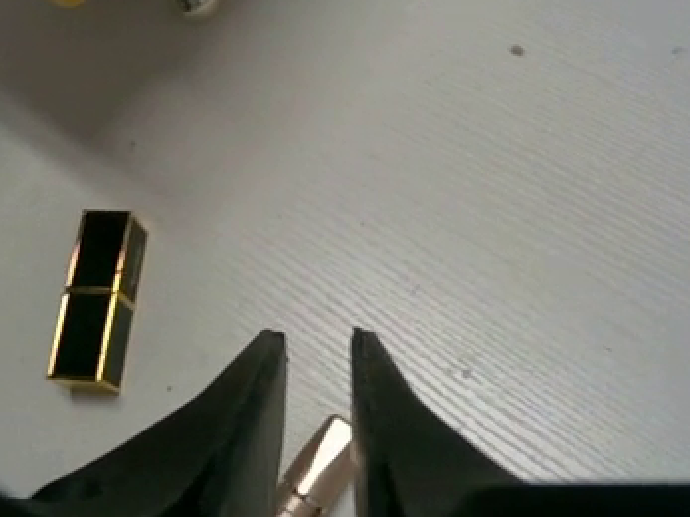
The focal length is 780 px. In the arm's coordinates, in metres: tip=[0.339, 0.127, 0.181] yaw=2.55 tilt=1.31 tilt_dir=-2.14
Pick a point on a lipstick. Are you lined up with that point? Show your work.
Lipstick: at (321, 472)
Going straight down, the gripper lands at: (372, 484)
Error right in the picture ≈ -0.018 m
Error up in the picture ≈ 0.002 m
Picture right, in the arm's axes = (cos(yaw), sin(yaw)) = (cos(2.55), sin(2.55)) = (-0.830, 0.558)
Picture up, in the arm's axes = (-sin(yaw), cos(yaw)) = (-0.558, -0.830)
Move = error right * picture right + error up * picture up = -0.018 * (-0.830, 0.558) + 0.002 * (-0.558, -0.830) = (0.014, -0.012) m
Target = tip + move = (0.339, 0.127) + (0.014, -0.012) = (0.353, 0.115) m
Distance to move = sqrt(0.014^2 + (-0.012)^2) = 0.018 m
Lined up (within 0.02 m)? 0.018 < 0.02, so yes
